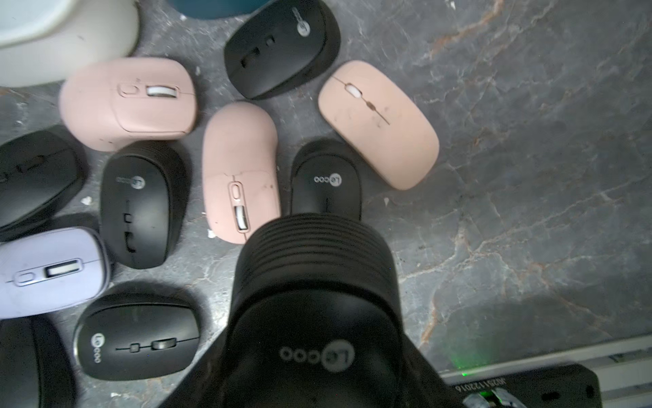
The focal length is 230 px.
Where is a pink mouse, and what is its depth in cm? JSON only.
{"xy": [125, 99], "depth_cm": 16.6}
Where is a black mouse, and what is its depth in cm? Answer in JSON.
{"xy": [282, 50], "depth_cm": 17.5}
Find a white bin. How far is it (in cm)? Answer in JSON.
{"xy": [57, 36], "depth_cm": 14.6}
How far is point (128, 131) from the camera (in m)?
0.174
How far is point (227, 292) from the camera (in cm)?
20.5
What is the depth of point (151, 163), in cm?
17.5
